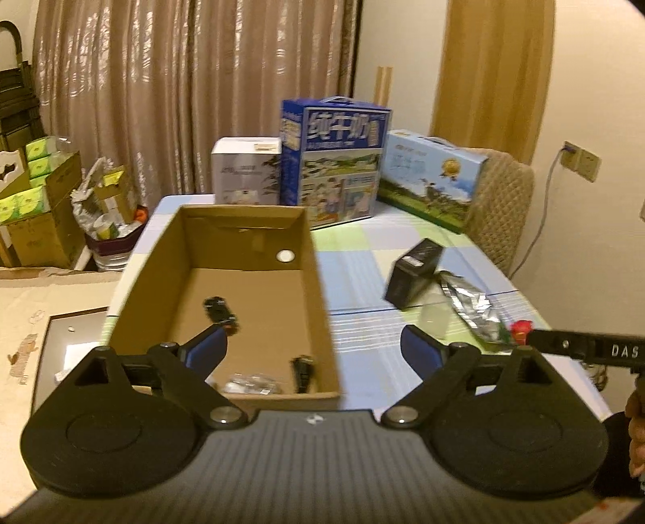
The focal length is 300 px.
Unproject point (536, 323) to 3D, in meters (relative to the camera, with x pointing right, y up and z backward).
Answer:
(0.442, -0.136, -0.467)

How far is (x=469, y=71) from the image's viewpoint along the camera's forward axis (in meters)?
0.69

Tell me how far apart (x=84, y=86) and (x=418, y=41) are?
5.449 ft

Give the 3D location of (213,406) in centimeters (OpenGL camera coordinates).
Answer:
(-2.4, -3.6, -6.2)

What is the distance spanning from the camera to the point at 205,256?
0.52 m

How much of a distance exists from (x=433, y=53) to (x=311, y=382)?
3.014 ft

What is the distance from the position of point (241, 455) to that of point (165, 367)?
1.73 inches

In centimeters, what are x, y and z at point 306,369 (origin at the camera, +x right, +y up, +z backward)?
(-1.0, -14.3, -35.5)

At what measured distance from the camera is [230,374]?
35.7 centimetres

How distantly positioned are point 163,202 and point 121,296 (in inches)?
14.57

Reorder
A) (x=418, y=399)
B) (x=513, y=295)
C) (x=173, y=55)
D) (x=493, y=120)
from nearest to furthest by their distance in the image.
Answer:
(x=418, y=399) → (x=513, y=295) → (x=493, y=120) → (x=173, y=55)

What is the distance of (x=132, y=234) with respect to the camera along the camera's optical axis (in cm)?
101.3

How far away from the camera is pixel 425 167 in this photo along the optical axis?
0.72m

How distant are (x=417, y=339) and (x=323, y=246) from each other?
20.29 inches

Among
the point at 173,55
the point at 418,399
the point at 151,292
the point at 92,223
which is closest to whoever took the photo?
the point at 418,399

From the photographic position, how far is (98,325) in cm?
61.0

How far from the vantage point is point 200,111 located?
4.387 feet

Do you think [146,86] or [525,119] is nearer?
[525,119]

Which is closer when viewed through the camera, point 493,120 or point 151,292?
point 151,292

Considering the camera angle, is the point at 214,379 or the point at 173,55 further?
the point at 173,55

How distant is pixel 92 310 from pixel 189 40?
1315mm

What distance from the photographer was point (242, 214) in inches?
18.65

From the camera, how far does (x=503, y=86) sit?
0.73 m
